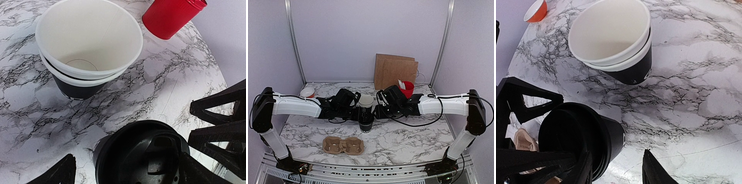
lens-to-cream cup at [88, 38] distance: 143 millimetres
lens-to-surface at [111, 8] distance: 110 millimetres
lens-to-surface at [220, 133] distance: 76 millimetres
lens-to-surface at [106, 118] distance: 203 millimetres
lens-to-surface at [80, 132] distance: 180 millimetres
